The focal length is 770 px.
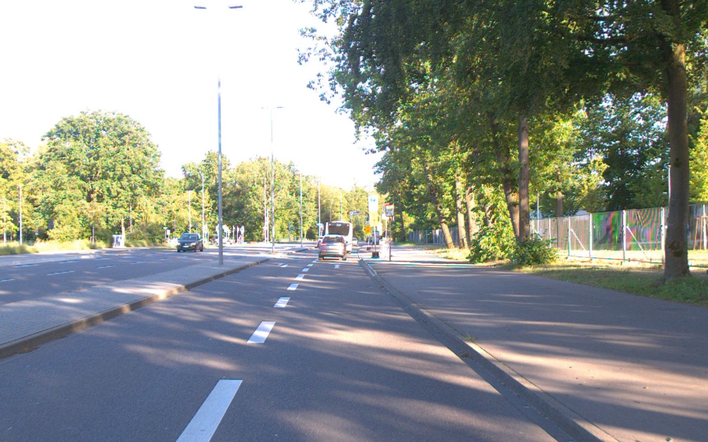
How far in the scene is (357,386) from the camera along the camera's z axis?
799cm

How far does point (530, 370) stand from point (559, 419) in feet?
5.69

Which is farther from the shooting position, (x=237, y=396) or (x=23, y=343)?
(x=23, y=343)

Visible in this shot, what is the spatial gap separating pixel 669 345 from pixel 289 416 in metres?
4.97

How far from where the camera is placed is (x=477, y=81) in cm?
2061

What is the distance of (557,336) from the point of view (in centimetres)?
1080

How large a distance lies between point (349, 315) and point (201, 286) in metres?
8.54

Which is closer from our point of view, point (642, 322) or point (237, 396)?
point (237, 396)

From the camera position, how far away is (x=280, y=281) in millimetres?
25741

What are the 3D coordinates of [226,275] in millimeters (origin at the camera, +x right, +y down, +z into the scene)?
(-4659, 1910, 27948)

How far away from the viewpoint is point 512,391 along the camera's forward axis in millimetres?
7792

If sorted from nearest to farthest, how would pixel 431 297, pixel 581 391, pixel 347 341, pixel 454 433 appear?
pixel 454 433
pixel 581 391
pixel 347 341
pixel 431 297

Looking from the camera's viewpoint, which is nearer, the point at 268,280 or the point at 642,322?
the point at 642,322

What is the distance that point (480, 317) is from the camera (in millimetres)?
13712

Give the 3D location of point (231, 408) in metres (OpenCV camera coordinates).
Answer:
(-1.10, 1.60, 6.86)

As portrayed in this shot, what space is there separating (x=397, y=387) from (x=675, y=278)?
11591 mm

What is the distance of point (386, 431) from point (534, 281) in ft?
52.7

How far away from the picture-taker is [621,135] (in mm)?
66006

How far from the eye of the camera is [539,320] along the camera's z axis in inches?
501

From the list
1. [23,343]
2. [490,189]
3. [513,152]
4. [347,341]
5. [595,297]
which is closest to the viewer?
[23,343]

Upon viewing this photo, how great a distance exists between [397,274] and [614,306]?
557 inches

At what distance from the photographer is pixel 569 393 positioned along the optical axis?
7.10 meters

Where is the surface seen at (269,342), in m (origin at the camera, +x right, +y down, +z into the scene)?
(-1.22, 1.68, 11.08)
